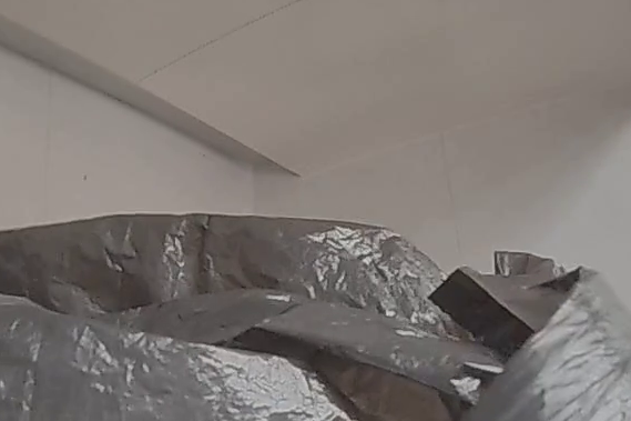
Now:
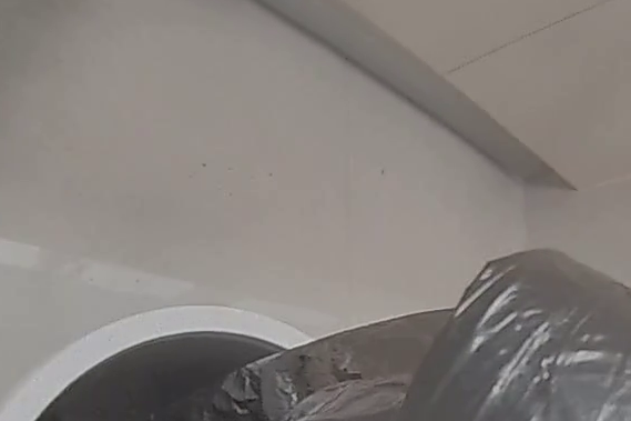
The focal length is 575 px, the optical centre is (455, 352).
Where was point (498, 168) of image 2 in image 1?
[226, 157]
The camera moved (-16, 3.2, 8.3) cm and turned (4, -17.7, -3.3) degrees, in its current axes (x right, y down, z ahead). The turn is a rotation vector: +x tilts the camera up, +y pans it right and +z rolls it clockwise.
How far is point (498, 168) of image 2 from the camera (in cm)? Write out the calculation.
In image 1: (226, 157)
Lens distortion: too large to triangulate
Estimated depth ≈ 103.3 cm
